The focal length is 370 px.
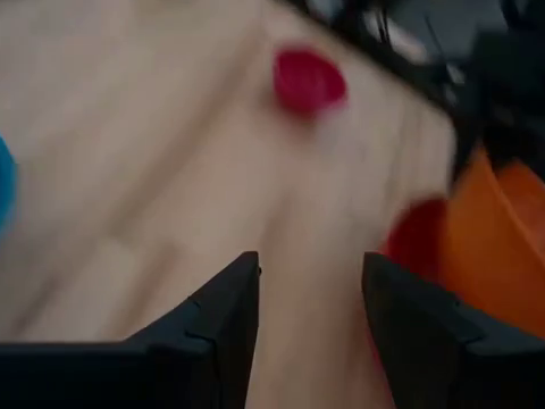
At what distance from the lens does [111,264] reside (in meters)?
0.325

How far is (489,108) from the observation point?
0.946 feet

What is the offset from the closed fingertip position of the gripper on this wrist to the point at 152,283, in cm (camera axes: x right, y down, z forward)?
(-12.1, 5.0, 22.2)

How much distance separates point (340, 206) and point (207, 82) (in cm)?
23.5

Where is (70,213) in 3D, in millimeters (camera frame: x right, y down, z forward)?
(-180, 8, 333)

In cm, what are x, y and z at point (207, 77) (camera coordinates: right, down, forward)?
(-8.5, -16.6, 48.6)

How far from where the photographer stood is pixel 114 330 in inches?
11.86

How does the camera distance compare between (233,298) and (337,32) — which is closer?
(233,298)

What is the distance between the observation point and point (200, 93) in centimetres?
46.6

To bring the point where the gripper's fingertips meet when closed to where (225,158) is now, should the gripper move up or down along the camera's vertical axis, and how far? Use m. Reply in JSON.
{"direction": "up", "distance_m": 0.074}

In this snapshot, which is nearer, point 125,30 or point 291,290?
point 291,290

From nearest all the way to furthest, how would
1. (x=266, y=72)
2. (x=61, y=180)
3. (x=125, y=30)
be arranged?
(x=61, y=180) → (x=125, y=30) → (x=266, y=72)

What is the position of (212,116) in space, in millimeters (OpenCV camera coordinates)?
(-73, -108, 456)

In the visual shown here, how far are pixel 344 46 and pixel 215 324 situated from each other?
0.699 m

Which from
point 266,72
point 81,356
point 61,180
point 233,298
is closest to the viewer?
point 81,356

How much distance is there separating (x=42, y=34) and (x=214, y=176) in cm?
24.5

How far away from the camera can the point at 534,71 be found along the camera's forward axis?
0.255 metres

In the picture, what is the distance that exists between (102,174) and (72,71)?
0.134m

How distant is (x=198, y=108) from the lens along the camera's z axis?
0.453 meters

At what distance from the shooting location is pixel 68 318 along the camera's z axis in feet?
0.959

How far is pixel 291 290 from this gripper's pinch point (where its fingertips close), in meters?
0.283

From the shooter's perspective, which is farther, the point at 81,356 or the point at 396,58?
the point at 396,58

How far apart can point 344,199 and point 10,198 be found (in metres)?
0.353

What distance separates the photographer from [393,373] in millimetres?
83

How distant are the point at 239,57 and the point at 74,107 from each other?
0.792 feet

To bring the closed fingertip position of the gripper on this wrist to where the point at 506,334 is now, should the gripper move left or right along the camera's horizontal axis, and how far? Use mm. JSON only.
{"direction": "right", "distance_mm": 26}

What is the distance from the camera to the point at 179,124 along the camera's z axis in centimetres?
43.0
